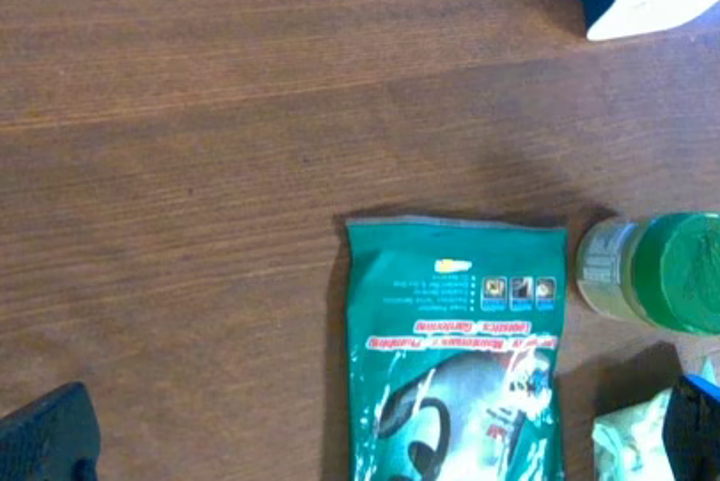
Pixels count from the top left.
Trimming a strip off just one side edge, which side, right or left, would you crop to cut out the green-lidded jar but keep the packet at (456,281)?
Right
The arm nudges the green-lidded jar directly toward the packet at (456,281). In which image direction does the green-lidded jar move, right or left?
Left
